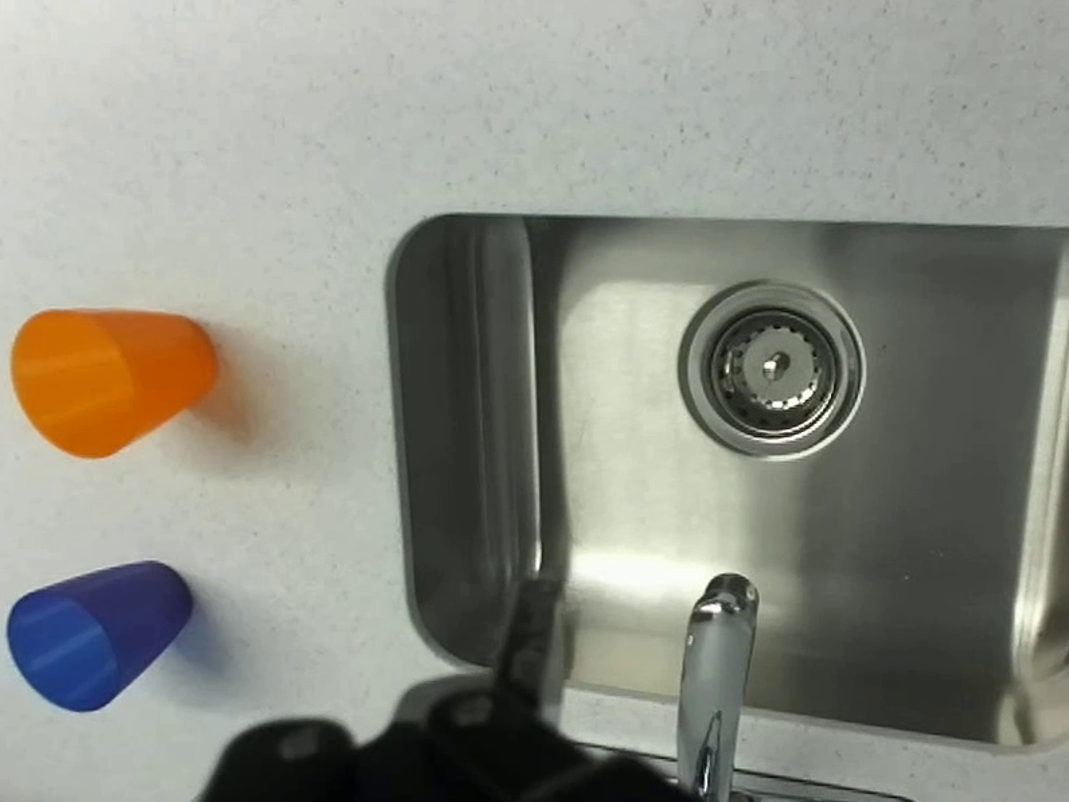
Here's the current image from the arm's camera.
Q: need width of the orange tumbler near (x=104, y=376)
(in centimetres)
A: 7.3 cm
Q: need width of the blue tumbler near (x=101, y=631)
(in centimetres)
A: 6.9 cm
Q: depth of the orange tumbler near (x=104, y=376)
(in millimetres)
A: Roughly 503 mm from the viewpoint.
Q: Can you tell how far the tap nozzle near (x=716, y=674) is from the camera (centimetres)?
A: The tap nozzle near (x=716, y=674) sits about 38.3 cm away.
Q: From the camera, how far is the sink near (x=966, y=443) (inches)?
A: Its depth is about 24.3 in.
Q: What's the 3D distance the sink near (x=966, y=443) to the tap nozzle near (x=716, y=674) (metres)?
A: It comes to 0.309 m.
